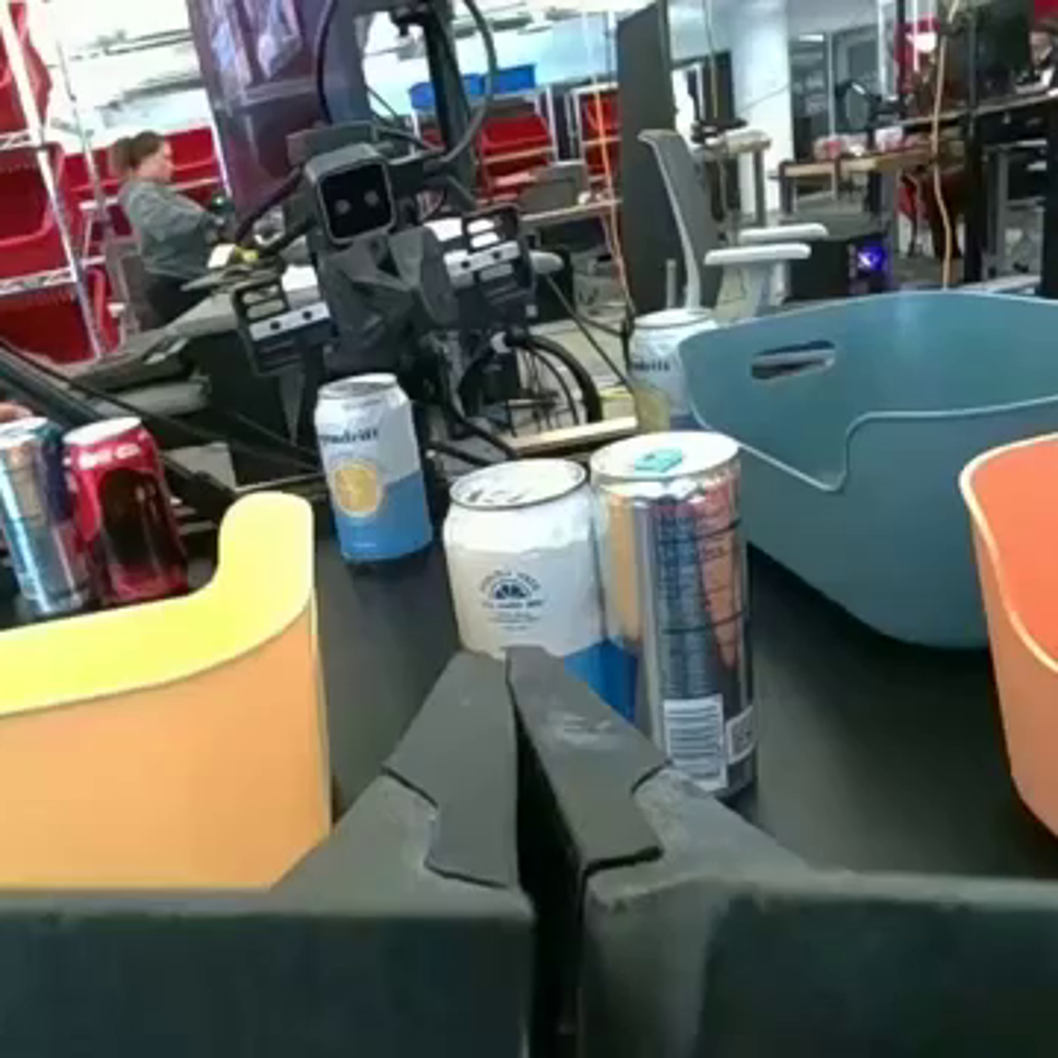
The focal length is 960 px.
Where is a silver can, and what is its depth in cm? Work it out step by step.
Pixel: (665, 474)
Edges: (608, 620), (743, 610)
Apparent size = √((743 - 608)² + (620 - 610)²) = 135 px
Real size ≈ 4.8 cm
Depth = focal length · real size / apparent size = 960 · 4.8 / 135 = 34.1 cm
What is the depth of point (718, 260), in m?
2.649
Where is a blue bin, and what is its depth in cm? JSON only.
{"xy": [877, 380], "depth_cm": 63.1}
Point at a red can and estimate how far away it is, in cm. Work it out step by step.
Pixel: (124, 524)
Edges: (77, 524), (167, 500)
Apparent size = √((167 - 77)² + (524 - 500)²) = 93 px
Real size ≈ 6.4 cm
Depth = focal length · real size / apparent size = 960 · 6.4 / 93 = 66.1 cm
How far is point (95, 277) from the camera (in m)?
2.542
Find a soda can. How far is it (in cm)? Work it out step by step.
Pixel: (365, 415)
Edges: (328, 477), (417, 459)
Apparent size = √((417 - 328)² + (477 - 459)²) = 91 px
Real size ≈ 6.2 cm
Depth = focal length · real size / apparent size = 960 · 6.2 / 91 = 65.4 cm
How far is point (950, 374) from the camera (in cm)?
60.2
